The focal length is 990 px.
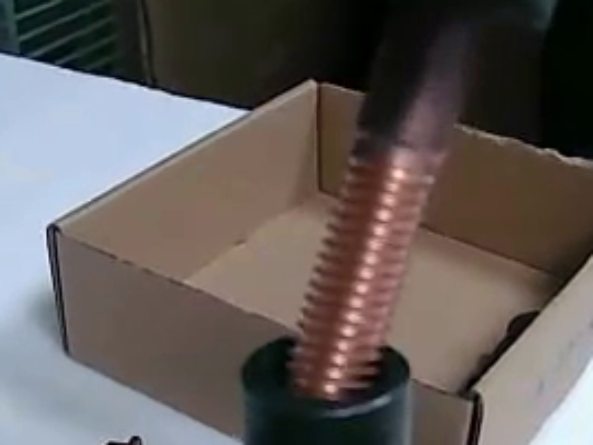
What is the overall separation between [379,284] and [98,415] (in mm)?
226

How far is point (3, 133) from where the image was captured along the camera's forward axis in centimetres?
50.1

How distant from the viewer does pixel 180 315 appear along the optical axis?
0.318 metres

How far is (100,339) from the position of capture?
0.341m

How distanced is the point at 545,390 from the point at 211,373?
0.112m

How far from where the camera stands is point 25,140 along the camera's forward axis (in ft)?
1.626

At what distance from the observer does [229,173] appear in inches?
16.69

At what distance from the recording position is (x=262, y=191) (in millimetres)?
445

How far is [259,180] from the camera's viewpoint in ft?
1.455

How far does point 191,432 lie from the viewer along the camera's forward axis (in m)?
0.327

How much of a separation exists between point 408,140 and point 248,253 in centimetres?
31.0

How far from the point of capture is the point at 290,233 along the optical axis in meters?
0.447

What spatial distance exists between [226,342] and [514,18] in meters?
0.205

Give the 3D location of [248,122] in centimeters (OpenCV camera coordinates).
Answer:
(-2.0, -4.1, 42.8)

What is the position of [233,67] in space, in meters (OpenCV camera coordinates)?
(-0.087, -0.215, 1.445)

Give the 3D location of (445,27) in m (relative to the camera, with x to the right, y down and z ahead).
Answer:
(0.017, -0.022, 0.118)

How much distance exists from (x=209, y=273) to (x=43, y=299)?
6.8cm

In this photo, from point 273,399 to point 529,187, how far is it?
32.8cm
